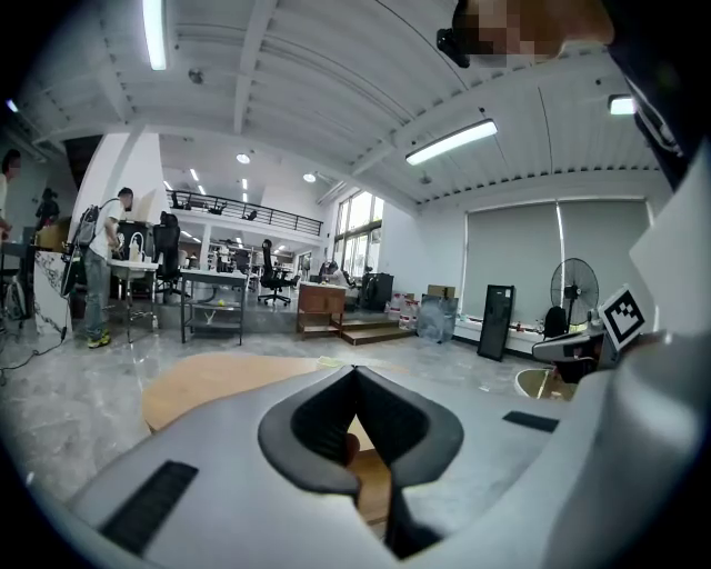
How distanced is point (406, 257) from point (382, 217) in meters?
1.679

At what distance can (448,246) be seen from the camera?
3.212 metres

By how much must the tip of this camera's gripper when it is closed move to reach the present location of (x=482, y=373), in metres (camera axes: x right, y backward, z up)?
(1.470, -1.416, -0.977)

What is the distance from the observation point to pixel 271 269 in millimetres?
2902

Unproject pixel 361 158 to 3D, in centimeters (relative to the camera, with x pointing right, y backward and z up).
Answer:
(11.9, -239.5, 209.4)

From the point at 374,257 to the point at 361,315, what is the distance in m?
2.465

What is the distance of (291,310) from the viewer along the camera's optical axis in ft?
8.409

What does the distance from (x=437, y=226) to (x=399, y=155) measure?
5.988 ft

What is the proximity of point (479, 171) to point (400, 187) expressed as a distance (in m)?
1.557

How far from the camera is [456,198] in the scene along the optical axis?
9.825 ft

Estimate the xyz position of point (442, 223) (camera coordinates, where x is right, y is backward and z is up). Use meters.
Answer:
(1.937, -3.326, 1.338)

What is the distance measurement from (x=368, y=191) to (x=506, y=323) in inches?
128.11

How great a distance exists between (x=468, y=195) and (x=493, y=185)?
544mm

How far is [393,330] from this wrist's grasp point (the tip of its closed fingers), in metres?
2.950

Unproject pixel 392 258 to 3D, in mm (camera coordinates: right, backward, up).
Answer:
(1045, -4491, 721)

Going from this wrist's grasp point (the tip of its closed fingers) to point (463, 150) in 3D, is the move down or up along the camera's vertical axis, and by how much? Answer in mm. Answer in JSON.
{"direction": "up", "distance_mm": 2011}

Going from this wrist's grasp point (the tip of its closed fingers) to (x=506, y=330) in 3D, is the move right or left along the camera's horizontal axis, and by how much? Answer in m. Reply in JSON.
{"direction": "right", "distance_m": 2.076}

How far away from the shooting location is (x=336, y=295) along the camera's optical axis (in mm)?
2367

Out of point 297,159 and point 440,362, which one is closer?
point 440,362

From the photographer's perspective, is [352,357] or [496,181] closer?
[352,357]

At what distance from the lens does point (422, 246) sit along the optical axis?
3733 millimetres

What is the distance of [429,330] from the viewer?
110.55 inches

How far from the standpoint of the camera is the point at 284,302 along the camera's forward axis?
3.110 metres

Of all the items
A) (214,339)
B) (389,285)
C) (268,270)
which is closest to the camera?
(214,339)

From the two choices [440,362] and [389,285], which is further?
[389,285]

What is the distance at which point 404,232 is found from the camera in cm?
418.9

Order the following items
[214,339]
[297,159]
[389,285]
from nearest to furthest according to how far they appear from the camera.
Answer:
[214,339] → [297,159] → [389,285]
